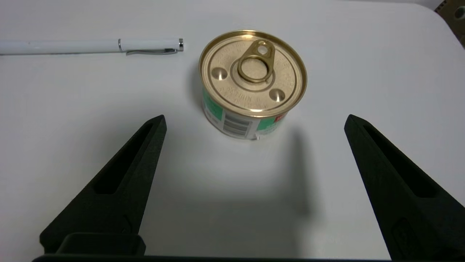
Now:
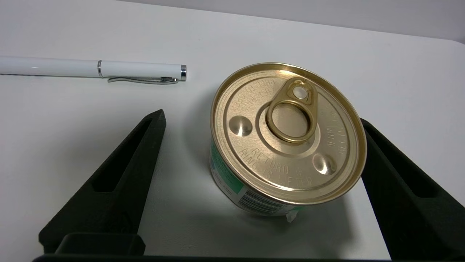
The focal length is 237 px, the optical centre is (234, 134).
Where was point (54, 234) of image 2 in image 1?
on the gripper
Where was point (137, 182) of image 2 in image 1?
on the gripper
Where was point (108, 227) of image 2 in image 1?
on the gripper
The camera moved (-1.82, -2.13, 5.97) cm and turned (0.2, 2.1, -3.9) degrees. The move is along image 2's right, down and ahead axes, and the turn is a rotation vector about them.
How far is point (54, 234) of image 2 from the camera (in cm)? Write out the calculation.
In image 1: it moves with the camera, so can't triangulate
Depth by eye ≈ 6.4 cm
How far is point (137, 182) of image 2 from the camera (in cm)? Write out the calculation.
In image 1: it moves with the camera, so can't triangulate
Depth by eye ≈ 8.9 cm
